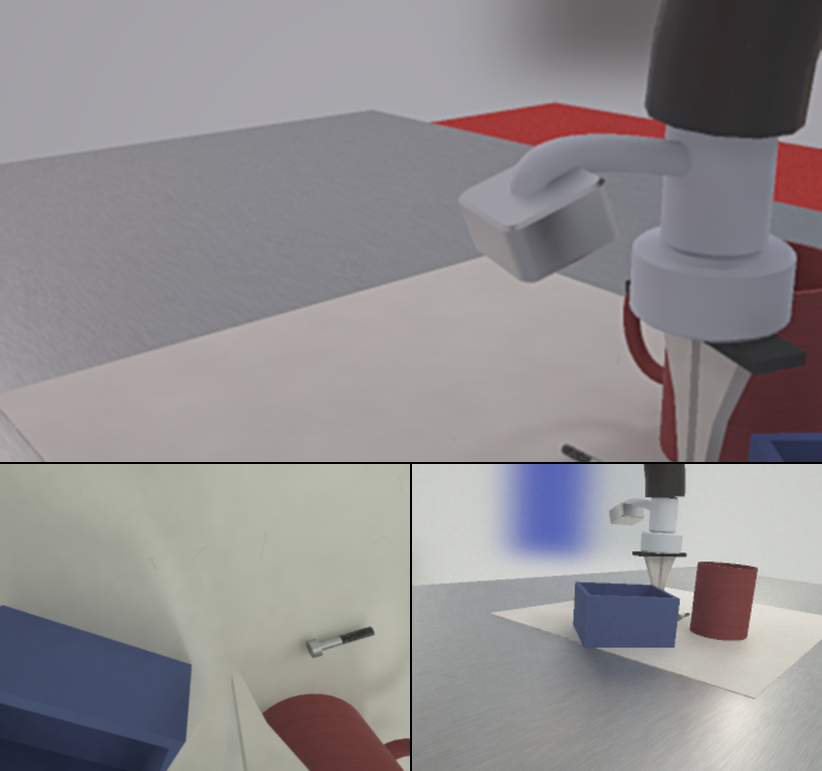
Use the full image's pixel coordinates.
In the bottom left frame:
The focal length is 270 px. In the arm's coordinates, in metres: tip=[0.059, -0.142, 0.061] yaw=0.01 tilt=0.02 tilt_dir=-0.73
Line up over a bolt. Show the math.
Bolt: at (336, 640)
Spot straight below the gripper: (222, 649)
Error right in the image ~ 0.068 m
Error up in the image ~ 0.010 m
Image right, in the arm's axes = (cos(yaw), sin(yaw)) = (cos(0.01), sin(0.01)) = (1.000, 0.010)
Image up, in the arm's axes = (-sin(yaw), cos(yaw)) = (-0.010, 1.000)
Move = error right * image right + error up * image up = 0.068 * (1.000, 0.010) + 0.010 * (-0.010, 1.000) = (0.068, 0.011) m
New position = tip + move = (0.059, -0.142) + (0.068, 0.011) = (0.127, -0.131) m
Length of the move = sqrt(0.068**2 + 0.011**2) = 0.069 m
Lined up to begin with (within 0.02 m)? 0.069 >= 0.02, so no
